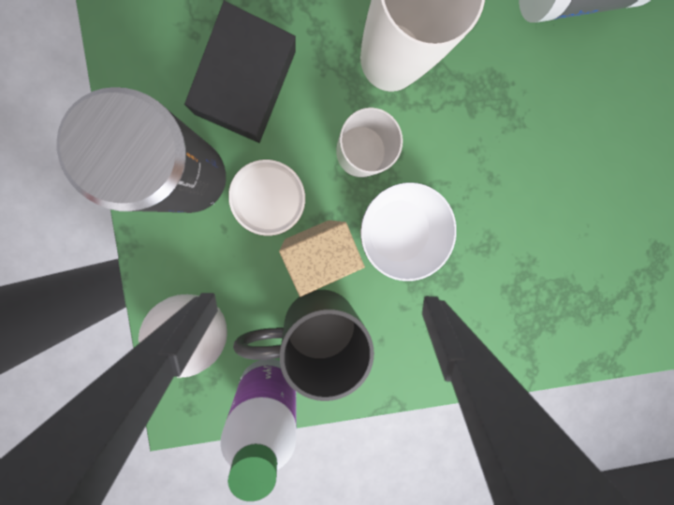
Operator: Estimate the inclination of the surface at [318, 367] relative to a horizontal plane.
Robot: roughly 89°
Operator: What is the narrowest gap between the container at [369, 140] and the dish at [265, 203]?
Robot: roughly 1.5 inches
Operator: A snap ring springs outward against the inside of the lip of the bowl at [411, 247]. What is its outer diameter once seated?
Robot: roughly 3.2 inches
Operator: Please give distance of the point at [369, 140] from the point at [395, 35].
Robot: roughly 4.0 inches
